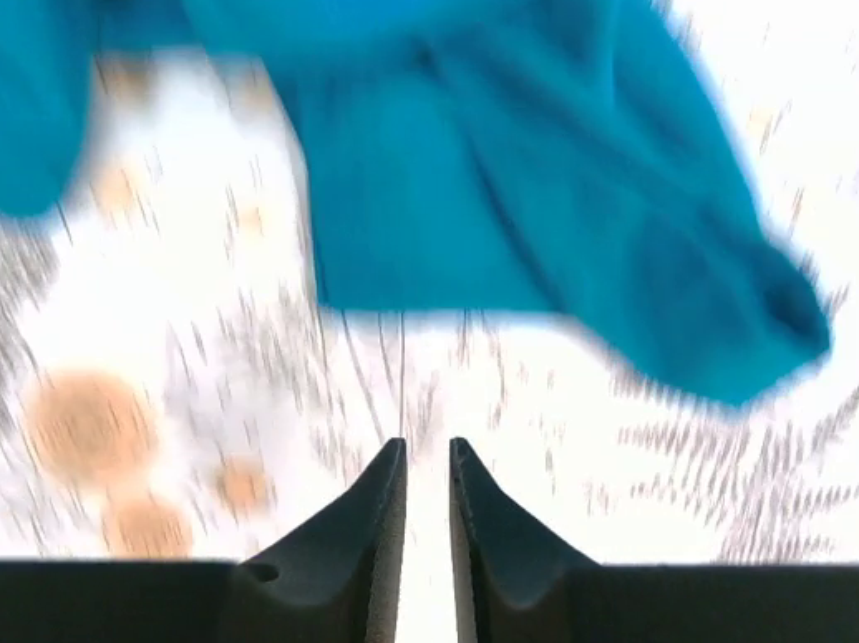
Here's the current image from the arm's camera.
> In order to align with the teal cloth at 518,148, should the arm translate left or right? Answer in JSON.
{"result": "right"}
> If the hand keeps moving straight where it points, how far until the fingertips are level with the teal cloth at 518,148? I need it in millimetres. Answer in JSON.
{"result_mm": 97}
